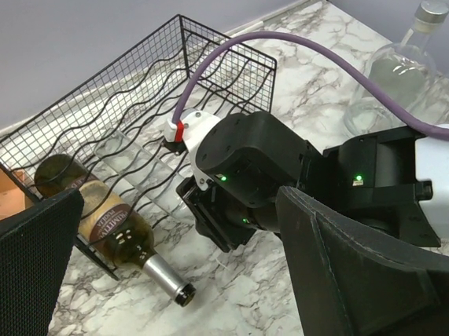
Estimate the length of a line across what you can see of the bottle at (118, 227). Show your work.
True size ≈ 6.6 cm
Edge pixels: (98, 251), (133, 212)
Size in the image = sqrt((133 - 98)^2 + (251 - 212)^2) = 52 px
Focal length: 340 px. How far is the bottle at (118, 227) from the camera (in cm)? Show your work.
Distance from the camera = focal length * true size / size in the image = 340 * 6.6 / 52 = 43.2 cm
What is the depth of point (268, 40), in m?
0.751
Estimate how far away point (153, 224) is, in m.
0.516
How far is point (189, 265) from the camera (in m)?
0.481
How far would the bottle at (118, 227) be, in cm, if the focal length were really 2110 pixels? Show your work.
Distance from the camera = focal length * true size / size in the image = 2110 * 6.6 / 52 = 267.8 cm
